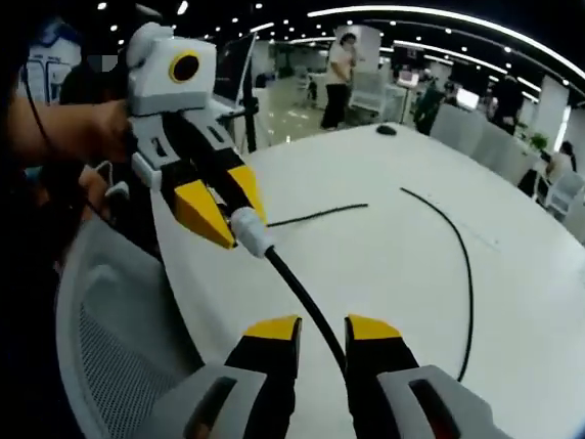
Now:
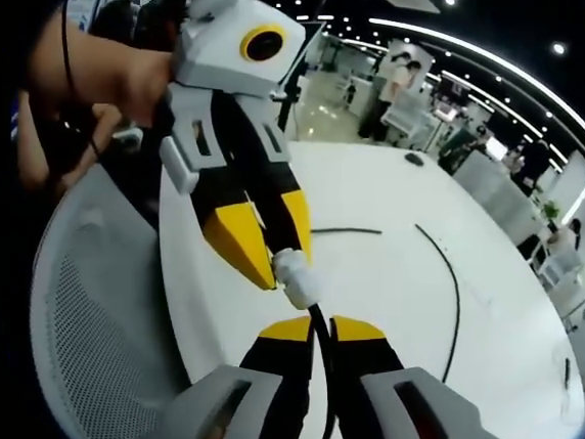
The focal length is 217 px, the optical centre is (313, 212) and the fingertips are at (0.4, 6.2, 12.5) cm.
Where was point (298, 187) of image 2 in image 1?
[242, 163]
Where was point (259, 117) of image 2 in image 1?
[202, 122]
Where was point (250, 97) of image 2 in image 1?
[192, 110]
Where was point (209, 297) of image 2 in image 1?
[215, 299]
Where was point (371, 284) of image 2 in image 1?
[369, 253]
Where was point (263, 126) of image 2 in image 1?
[207, 127]
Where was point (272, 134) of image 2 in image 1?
[215, 132]
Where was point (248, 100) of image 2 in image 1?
[190, 113]
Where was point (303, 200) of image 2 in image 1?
[250, 173]
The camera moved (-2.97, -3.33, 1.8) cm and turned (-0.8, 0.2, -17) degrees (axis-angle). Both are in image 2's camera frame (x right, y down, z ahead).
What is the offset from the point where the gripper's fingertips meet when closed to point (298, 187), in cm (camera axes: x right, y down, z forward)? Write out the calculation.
Match in image 1: (242, 163)
Lens distortion: too large to triangulate
Depth ≈ 13.4 cm
Right of the camera = (x − centre x) × depth / focal length = (298 − 313) × 13.4 / 217 = -0.9 cm
Down from the camera = (y − centre y) × depth / focal length = (187 − 212) × 13.4 / 217 = -1.5 cm
Offset = (right, down, depth) − fingertips = (-0.9, -1.5, 13.4) − (0.4, 6.2, 12.5) = (-1.3, -7.7, 0.9) cm
Between the fingers? no
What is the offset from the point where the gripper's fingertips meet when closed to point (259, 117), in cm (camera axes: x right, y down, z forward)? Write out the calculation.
Match in image 1: (202, 122)
Lens distortion: too large to triangulate
Depth ≈ 13.5 cm
Right of the camera ≈ -3.7 cm
Down from the camera ≈ -6.5 cm
Offset = (right, down, depth) − fingertips = (-3.7, -6.5, 13.5) − (0.4, 6.2, 12.5) = (-4.1, -12.7, 1.0) cm
Between the fingers? no
